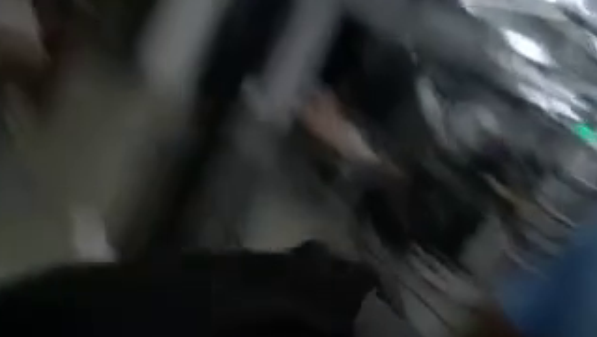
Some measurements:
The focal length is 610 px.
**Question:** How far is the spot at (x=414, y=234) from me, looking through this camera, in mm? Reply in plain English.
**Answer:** The spot at (x=414, y=234) sits 3823 millimeters from the camera.

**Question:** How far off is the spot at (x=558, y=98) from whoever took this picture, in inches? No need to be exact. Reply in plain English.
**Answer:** The distance from the camera to the spot at (x=558, y=98) is 141 inches.

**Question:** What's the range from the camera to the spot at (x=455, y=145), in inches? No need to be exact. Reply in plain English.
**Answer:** The z-distance from the camera to the spot at (x=455, y=145) is 151 inches.

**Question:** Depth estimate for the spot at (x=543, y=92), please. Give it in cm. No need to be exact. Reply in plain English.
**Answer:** In camera coordinates, the spot at (x=543, y=92) has a depth of 364 centimeters.

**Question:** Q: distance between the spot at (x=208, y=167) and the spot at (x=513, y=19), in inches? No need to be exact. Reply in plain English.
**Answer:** The distance from the spot at (x=208, y=167) to the spot at (x=513, y=19) is 133 inches.

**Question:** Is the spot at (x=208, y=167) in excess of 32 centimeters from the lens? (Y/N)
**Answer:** Y.

